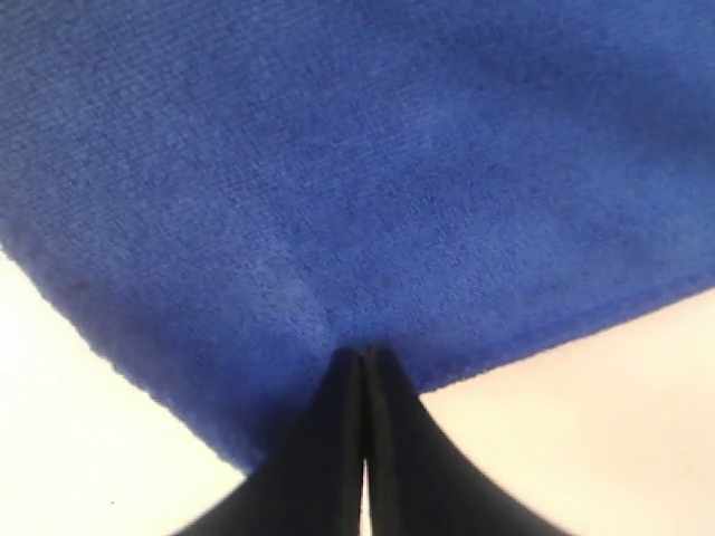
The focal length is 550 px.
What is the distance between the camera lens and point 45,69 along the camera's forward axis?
0.282ft

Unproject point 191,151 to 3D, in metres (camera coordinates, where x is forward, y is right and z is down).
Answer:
(0.095, -0.028, -0.016)

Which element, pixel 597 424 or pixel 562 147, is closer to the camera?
pixel 562 147

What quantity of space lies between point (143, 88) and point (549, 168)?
75 millimetres

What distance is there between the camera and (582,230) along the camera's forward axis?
11.5cm

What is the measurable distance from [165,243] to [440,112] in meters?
0.06

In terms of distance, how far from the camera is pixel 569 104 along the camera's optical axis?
0.337ft

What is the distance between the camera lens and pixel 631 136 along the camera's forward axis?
107 millimetres

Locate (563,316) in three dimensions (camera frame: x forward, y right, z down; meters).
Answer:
(0.125, 0.047, 0.017)

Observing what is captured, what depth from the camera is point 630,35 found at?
0.10m

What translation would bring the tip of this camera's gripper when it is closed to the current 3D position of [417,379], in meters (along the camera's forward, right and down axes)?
(0.004, 0.012, -0.001)

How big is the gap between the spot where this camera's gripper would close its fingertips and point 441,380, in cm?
2.0

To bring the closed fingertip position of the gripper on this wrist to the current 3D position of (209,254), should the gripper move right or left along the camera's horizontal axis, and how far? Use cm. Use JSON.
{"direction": "left", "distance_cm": 2.9}

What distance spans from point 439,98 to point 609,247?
0.05 meters

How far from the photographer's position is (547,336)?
126mm

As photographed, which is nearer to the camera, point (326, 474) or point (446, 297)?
point (326, 474)

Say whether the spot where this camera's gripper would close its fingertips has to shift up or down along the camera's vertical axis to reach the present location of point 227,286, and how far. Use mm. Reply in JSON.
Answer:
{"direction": "up", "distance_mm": 24}

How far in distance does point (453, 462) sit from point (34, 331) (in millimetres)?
101

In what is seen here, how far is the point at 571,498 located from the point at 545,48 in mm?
134

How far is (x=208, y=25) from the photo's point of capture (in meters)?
0.09

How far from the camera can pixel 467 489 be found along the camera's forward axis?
0.07 metres

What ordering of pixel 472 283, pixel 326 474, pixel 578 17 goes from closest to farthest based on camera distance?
pixel 326 474 → pixel 578 17 → pixel 472 283

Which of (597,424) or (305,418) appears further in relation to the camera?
(597,424)

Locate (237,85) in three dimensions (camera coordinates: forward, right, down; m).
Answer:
(0.091, -0.020, -0.026)

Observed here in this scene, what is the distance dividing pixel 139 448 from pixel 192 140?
93 millimetres

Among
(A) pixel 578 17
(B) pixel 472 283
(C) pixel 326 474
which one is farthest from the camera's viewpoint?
(B) pixel 472 283

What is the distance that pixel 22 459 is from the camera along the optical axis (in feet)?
0.48
